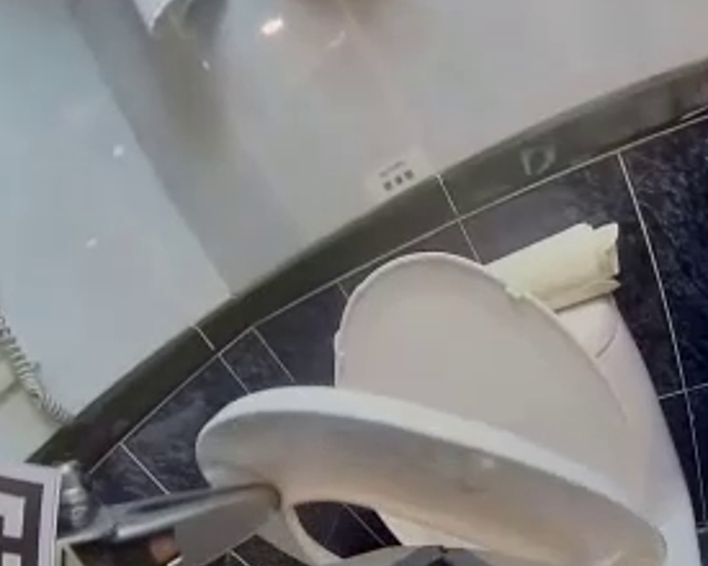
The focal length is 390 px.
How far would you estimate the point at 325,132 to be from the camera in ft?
1.869

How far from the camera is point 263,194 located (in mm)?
651

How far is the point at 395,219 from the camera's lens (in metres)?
0.575

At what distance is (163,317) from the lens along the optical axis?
2.098 feet

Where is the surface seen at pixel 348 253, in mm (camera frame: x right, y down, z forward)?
(-9, -47, 628)

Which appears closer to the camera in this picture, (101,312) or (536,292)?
(536,292)

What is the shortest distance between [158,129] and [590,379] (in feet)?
2.556

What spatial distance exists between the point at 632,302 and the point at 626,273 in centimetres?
4.5

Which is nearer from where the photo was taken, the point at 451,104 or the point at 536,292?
the point at 536,292

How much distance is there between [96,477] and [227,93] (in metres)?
0.578

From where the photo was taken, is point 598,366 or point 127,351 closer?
point 598,366

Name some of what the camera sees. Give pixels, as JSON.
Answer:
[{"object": "seat", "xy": [444, 448]}]

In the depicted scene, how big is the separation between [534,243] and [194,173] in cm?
57.6

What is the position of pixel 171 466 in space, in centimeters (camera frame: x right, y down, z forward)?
(-28.4, 26.1, 53.6)

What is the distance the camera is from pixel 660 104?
14.53 inches

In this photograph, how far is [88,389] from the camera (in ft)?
1.646

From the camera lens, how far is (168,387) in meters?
0.593

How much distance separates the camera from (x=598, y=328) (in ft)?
1.224
